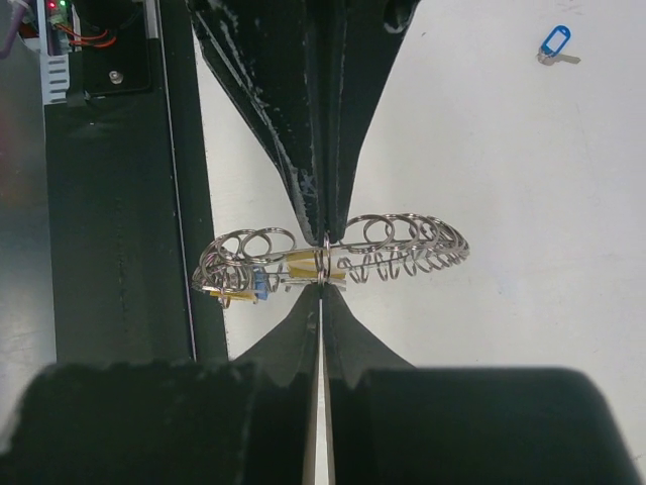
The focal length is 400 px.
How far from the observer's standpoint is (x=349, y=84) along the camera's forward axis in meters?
0.098

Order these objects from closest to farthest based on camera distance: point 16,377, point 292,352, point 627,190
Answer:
point 292,352
point 16,377
point 627,190

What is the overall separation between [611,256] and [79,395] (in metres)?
0.546

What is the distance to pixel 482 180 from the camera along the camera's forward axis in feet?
1.479

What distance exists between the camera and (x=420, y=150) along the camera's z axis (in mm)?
450

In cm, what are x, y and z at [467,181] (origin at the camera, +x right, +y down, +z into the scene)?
(16.4, -7.6, 44.9)

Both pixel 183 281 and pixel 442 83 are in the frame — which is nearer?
pixel 183 281

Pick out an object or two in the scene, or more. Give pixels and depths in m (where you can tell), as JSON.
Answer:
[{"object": "blue tag", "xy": [260, 285]}, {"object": "yellow tag", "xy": [303, 265]}, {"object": "loose blue-tagged key", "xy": [553, 42], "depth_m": 0.478}]

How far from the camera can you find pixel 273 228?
41.9 centimetres

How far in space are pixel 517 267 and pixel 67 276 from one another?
48.0 cm

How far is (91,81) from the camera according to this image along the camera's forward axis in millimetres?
422

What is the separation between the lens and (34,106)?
16.57 inches

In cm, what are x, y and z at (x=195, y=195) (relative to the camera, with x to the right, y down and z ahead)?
(-13.9, -5.6, 42.4)

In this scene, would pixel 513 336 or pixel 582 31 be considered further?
pixel 582 31

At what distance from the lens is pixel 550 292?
1.441 ft

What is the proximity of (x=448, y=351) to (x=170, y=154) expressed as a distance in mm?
368

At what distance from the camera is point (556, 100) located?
0.472 meters

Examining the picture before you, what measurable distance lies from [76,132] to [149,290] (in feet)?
0.619
